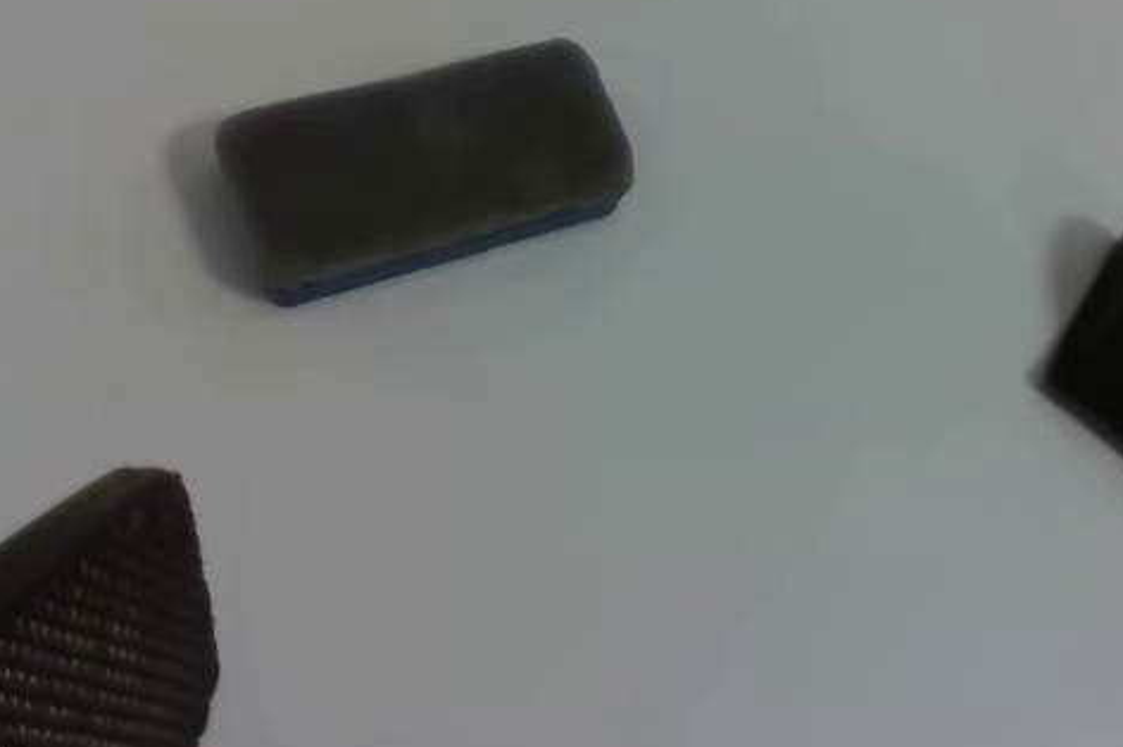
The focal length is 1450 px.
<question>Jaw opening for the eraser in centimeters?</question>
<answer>5.6 centimetres.</answer>
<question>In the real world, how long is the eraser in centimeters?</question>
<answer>11.1 centimetres.</answer>
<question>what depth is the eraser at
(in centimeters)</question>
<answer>41.3 centimetres.</answer>
